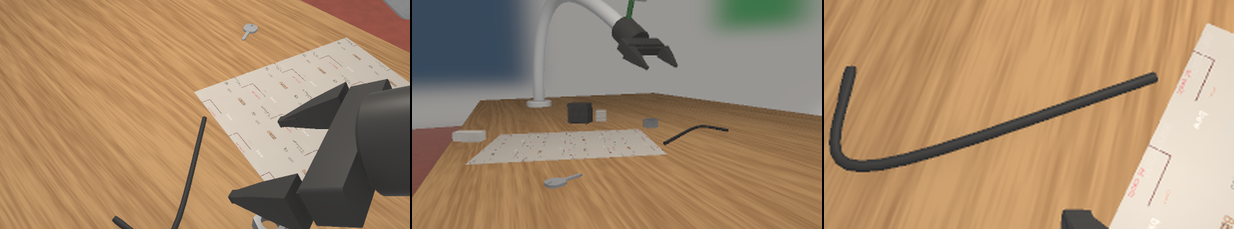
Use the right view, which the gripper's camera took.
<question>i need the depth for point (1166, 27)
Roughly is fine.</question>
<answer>370 mm</answer>
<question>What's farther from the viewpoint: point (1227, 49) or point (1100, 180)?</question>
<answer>point (1227, 49)</answer>
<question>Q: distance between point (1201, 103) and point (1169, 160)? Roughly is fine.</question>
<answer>43 mm</answer>
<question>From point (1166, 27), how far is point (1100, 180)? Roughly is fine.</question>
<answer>116 mm</answer>
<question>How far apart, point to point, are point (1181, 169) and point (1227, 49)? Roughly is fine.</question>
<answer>90 mm</answer>
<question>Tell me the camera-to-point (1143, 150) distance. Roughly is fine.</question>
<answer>328 mm</answer>
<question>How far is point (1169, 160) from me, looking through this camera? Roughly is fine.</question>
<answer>327 mm</answer>
